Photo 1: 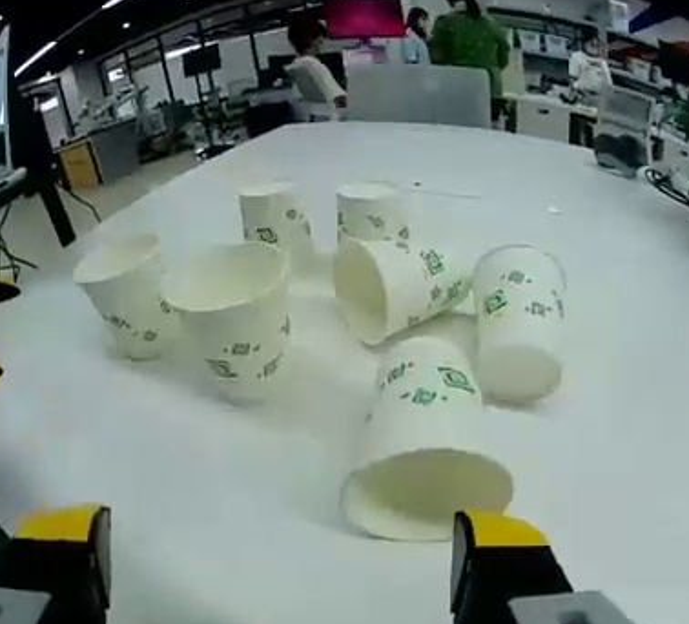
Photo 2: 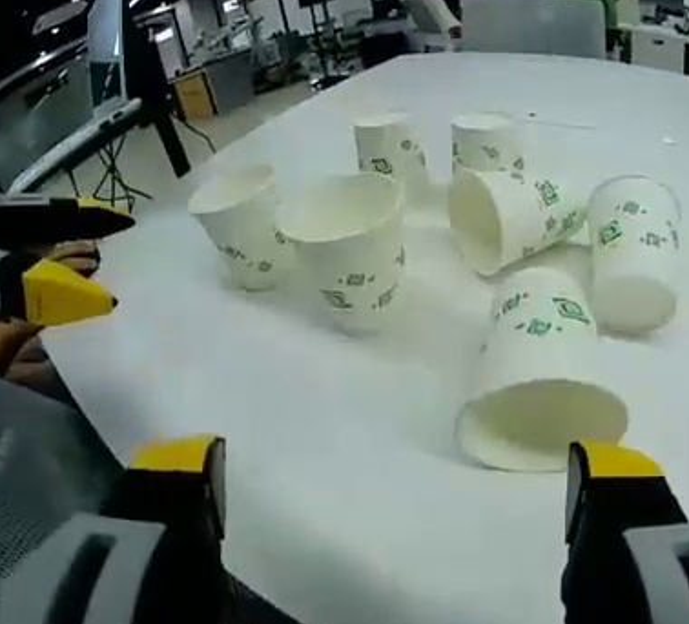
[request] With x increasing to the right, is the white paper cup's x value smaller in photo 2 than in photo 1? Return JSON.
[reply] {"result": "no"}
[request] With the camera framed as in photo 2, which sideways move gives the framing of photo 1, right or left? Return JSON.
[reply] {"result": "right"}
